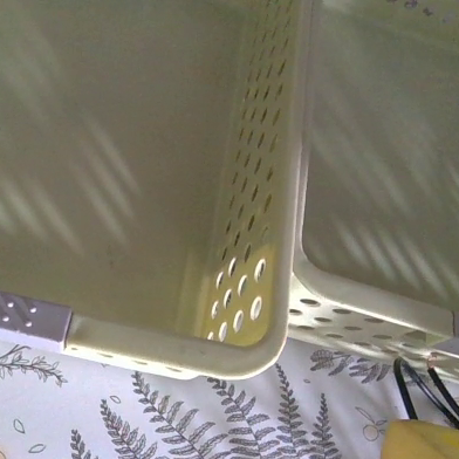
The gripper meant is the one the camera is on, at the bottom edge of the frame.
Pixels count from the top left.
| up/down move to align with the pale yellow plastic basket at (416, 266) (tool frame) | 37 millimetres down |
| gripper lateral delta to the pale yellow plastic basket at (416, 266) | 143 millimetres right |
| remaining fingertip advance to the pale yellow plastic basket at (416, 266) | 175 millimetres |
